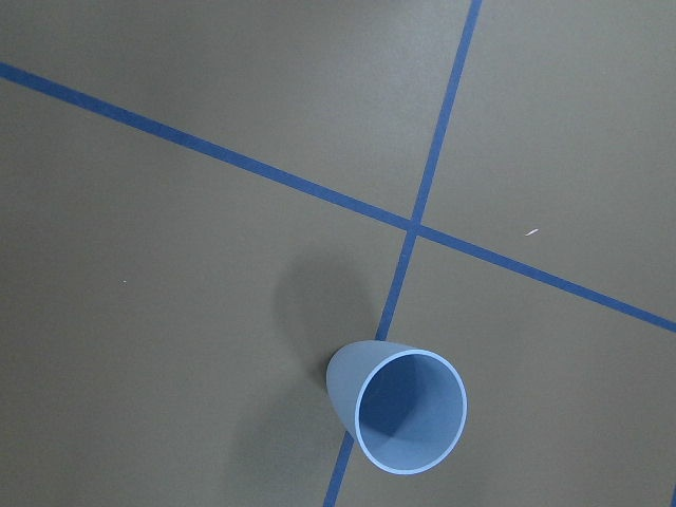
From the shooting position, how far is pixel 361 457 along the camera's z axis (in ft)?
1.348

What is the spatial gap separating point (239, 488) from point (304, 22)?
0.370 metres

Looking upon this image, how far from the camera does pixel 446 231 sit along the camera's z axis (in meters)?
0.435

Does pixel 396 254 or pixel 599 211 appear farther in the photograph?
pixel 599 211

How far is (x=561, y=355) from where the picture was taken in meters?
0.476

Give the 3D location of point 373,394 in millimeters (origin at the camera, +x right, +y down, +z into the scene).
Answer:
(29, 113, 402)

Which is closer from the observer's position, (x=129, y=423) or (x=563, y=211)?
(x=129, y=423)

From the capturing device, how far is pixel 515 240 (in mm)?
459

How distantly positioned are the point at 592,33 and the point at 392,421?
1.386 ft

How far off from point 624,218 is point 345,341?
320 millimetres

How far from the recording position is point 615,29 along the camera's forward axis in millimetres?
496

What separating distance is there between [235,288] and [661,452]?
482mm

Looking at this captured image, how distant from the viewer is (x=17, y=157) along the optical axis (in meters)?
0.331

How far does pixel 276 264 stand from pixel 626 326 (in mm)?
369

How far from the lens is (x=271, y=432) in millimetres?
387

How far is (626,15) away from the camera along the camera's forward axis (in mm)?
501

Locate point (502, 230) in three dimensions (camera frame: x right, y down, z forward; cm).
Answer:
(15.1, -2.4, 45.4)

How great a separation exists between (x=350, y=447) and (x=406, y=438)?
3.03 inches

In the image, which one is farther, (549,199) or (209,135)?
(549,199)

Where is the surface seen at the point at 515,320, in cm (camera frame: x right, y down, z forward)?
(16.6, 6.0, 45.9)

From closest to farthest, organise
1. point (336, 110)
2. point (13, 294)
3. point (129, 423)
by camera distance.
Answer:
point (13, 294), point (129, 423), point (336, 110)

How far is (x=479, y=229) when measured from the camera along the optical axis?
1.463ft

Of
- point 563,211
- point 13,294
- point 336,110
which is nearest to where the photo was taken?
point 13,294
